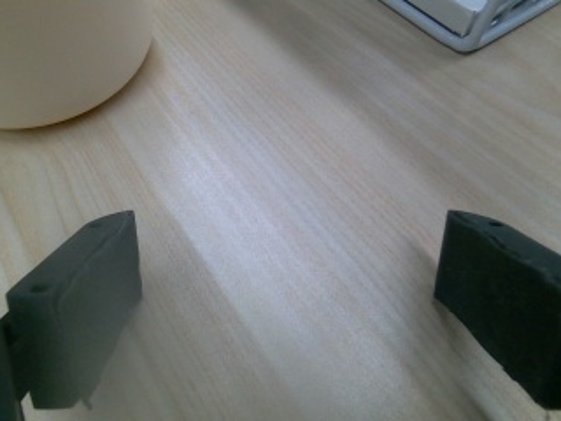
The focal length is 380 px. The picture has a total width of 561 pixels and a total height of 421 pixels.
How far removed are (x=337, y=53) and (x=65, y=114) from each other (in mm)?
101

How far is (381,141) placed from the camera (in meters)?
0.130

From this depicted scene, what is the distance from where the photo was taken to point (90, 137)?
4.88 inches

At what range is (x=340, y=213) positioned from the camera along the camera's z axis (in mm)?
116

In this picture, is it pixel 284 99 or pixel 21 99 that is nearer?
pixel 21 99

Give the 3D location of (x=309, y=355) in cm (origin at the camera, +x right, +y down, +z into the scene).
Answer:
(0.7, 3.6, 9.6)

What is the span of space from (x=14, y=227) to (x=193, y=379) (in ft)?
0.230

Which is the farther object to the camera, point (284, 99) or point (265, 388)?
point (284, 99)

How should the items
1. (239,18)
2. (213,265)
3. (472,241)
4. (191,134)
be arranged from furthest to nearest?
(239,18), (191,134), (213,265), (472,241)

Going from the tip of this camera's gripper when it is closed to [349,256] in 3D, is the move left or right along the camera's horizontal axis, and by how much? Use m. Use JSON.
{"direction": "right", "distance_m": 0.018}

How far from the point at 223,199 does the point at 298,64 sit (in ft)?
0.213

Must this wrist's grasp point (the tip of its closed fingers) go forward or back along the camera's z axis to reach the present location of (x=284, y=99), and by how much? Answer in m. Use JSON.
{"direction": "forward", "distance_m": 0.024}

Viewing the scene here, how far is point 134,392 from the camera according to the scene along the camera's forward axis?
0.089 meters

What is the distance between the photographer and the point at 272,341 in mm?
97

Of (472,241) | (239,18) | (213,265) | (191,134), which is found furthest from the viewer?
(239,18)

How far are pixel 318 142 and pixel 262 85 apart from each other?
0.107 ft

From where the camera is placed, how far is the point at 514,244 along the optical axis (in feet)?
0.244

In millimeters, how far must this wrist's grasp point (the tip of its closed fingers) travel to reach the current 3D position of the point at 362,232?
23

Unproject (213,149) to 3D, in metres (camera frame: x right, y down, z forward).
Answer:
(-0.022, -0.020, 0.124)

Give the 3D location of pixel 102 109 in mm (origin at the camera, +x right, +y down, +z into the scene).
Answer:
(-63, -36, 130)

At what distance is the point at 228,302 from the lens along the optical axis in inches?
3.96

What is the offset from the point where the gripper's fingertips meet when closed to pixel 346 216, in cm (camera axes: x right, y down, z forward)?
(1.8, -0.7, 0.3)

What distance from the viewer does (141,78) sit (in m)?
0.138

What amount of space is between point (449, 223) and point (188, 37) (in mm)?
122

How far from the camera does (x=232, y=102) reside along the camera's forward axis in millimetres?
135

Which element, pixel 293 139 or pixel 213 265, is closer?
pixel 213 265

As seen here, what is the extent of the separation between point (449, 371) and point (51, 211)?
11.8 centimetres
